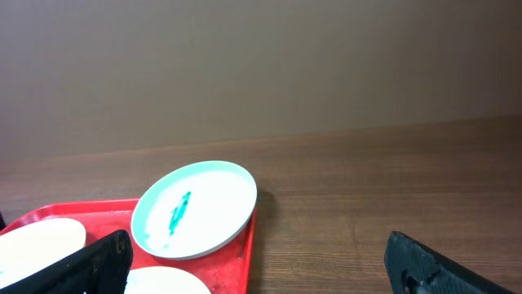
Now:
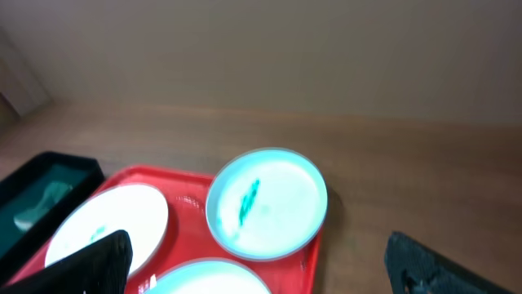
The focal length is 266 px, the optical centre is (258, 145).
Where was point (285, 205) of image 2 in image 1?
[218, 206]
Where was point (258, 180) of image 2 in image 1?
[189, 191]
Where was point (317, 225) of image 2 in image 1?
[249, 214]
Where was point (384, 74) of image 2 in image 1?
[295, 93]
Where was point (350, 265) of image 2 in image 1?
[286, 245]
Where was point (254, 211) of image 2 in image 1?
[185, 218]
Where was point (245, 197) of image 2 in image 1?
[175, 209]
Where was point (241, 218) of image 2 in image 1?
[172, 227]
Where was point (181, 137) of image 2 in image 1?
[107, 175]
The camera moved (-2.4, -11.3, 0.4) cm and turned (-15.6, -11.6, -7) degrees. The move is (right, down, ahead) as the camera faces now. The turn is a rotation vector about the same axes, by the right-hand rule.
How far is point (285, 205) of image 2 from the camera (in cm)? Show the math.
Same point in image 1: (218, 206)
Lens distortion: small
Corrected for the turn = (218, 206) rotated by (15.6, 11.6, 7) degrees = (270, 130)
Parallax in y = 130 - 205 = -75 px
Pixels from centre = 130 - 145 = -15 px
Depth = (focal length * move down - pixels from centre * move ahead) / parallax = (266 * (-11.3) - (-15) * 0.4) / (-75) = (-3005.8 - (-6)) / (-75) = -2999.8 / (-75) = 40.0 cm
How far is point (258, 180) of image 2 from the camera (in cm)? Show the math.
Same point in image 1: (189, 191)
Lens distortion: small
Corrected for the turn = (189, 191) rotated by (15.6, 11.6, 7) degrees = (244, 112)
Parallax in y = 112 - 180 = -68 px
Pixels from centre = 112 - 145 = -33 px
Depth = (focal length * move down - pixels from centre * move ahead) / parallax = (266 * (-11.3) - (-33) * 0.4) / (-68) = (-3005.8 - (-13.2)) / (-68) = -2992.6 / (-68) = 44.0 cm
